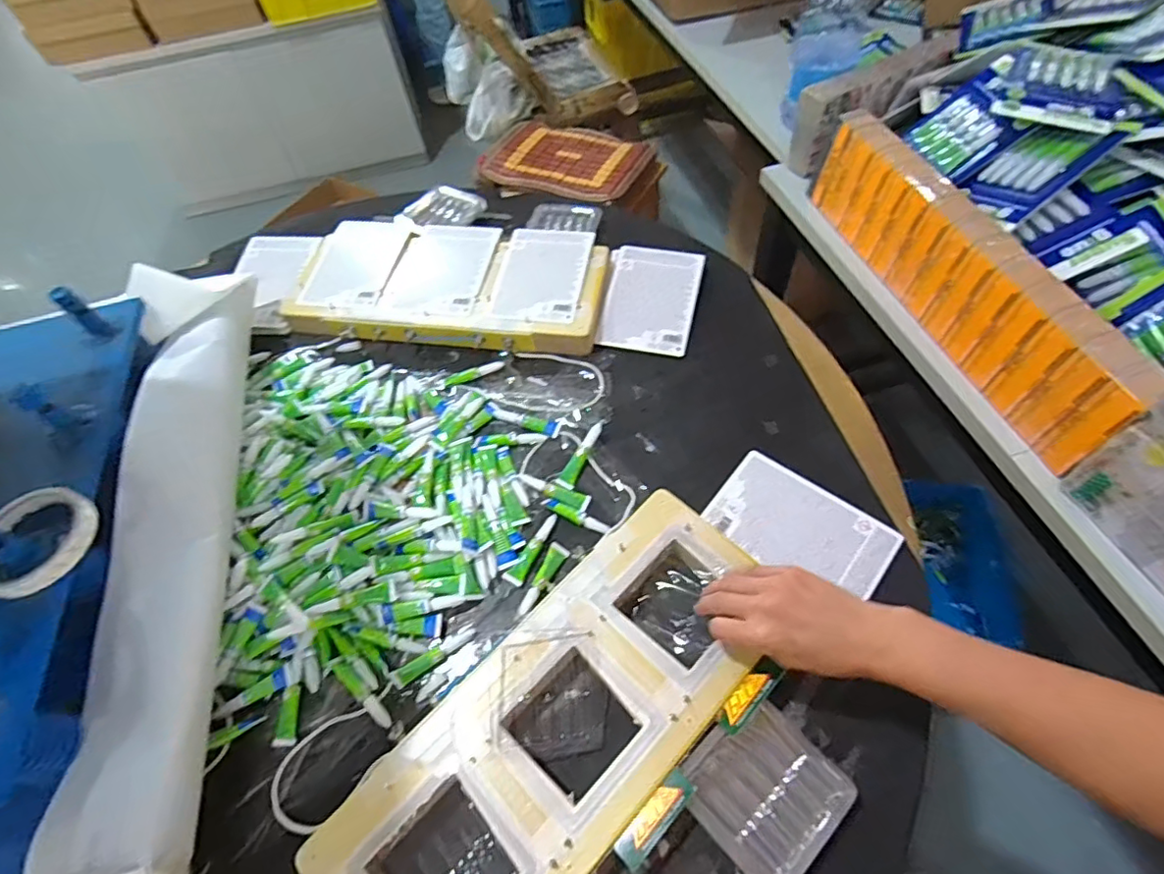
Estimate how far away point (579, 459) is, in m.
0.632
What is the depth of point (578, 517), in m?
0.597
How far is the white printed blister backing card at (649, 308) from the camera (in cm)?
75.9
